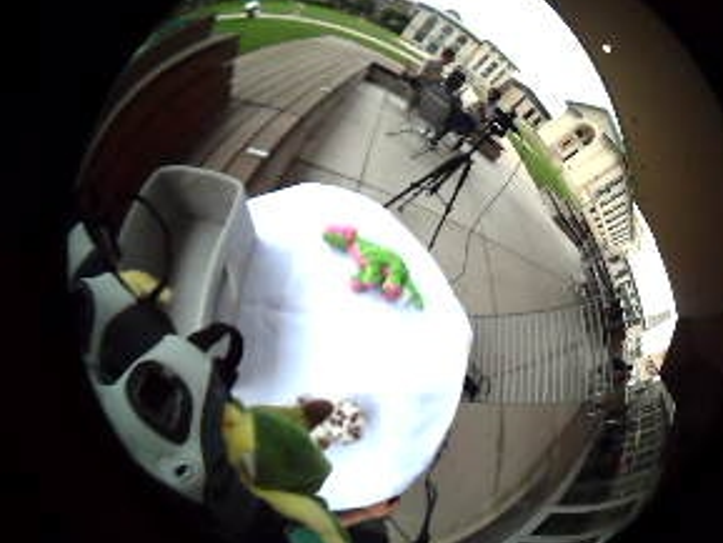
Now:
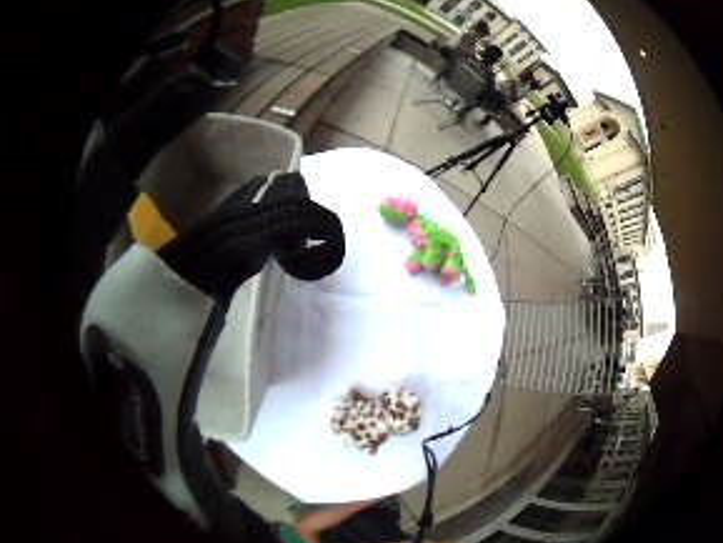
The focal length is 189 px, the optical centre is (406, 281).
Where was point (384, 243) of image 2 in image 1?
[329, 266]
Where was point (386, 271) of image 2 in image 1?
[330, 291]
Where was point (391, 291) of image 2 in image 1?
[335, 309]
